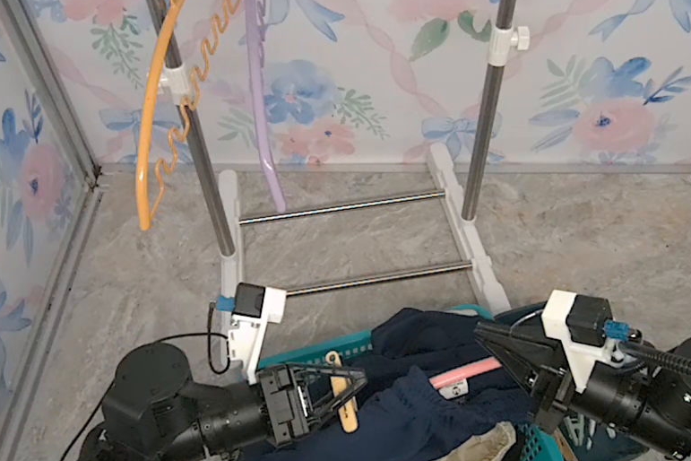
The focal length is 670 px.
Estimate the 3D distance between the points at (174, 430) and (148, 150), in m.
0.278
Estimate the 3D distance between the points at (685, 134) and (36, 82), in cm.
112.0
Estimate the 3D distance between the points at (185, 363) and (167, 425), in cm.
5.1
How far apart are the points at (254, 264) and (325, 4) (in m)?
0.424
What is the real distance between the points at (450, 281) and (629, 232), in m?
0.332
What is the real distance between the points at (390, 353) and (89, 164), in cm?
73.2
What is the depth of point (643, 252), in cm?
112.1
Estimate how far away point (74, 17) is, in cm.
103.1
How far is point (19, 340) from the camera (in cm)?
105.0
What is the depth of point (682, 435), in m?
0.558
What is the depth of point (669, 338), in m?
1.017
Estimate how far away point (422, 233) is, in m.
1.145
